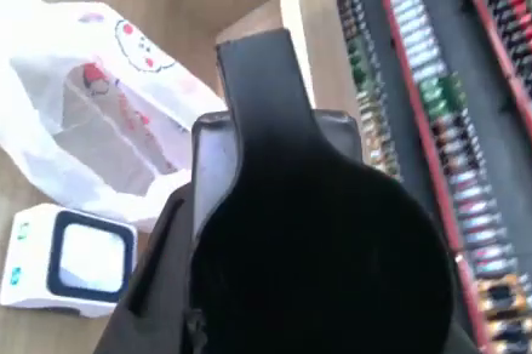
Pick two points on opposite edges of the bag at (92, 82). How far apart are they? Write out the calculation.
True size ≈ 20.4 cm
Edges: (19, 169), (137, 29)
Size in the image = √((137 - 19)² + (169 - 29)²) = 183 px
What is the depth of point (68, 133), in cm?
47.6
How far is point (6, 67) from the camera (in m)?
0.363
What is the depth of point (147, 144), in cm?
57.1
